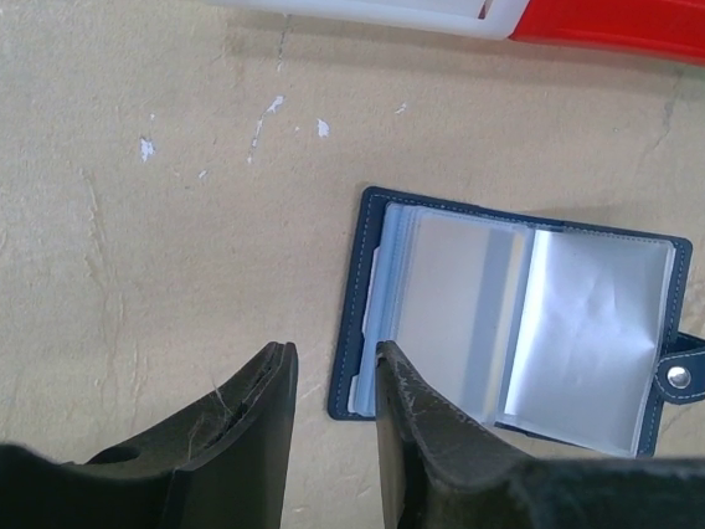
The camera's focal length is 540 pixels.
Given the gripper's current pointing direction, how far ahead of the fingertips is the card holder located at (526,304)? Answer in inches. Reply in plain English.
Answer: Projected onto the approach axis, the distance from the fingertips to the card holder located at (526,304) comes to 2.9 inches.
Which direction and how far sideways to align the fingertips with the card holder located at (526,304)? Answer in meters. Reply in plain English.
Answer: Seen from the wrist camera, the card holder located at (526,304) is offset from the fingertips by 0.085 meters to the right.
